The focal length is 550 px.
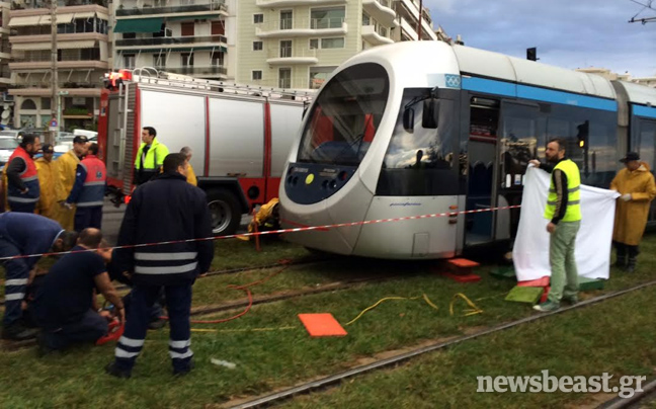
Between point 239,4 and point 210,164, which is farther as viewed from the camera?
point 239,4

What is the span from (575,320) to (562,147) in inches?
77.0

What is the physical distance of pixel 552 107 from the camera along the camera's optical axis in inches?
345

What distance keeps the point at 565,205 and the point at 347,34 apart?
4305 cm

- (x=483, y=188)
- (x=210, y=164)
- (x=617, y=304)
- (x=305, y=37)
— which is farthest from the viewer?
(x=305, y=37)

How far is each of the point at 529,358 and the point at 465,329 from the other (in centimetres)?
91

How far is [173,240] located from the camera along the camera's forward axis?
4023 millimetres

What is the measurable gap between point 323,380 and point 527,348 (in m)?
2.05

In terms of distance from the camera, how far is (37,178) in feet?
24.9

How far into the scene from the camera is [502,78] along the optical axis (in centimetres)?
803

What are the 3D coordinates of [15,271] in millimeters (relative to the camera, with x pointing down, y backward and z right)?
(607, -4984, -2817)

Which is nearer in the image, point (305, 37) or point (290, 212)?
point (290, 212)

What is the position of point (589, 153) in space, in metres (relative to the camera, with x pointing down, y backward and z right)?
(-0.88, -9.54, 4.52)

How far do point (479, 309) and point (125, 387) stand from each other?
12.9 ft

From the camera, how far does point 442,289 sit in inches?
279

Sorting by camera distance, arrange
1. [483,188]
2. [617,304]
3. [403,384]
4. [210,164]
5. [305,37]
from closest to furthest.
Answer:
[403,384]
[617,304]
[483,188]
[210,164]
[305,37]

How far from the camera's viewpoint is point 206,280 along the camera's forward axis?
282 inches

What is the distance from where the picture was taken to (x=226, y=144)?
10305mm

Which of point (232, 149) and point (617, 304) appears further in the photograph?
point (232, 149)

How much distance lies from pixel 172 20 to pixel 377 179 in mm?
51793

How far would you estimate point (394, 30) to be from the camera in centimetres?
5444

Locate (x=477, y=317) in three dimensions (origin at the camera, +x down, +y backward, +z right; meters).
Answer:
(1.23, -6.02, 1.63)

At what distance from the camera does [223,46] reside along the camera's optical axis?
50.8m
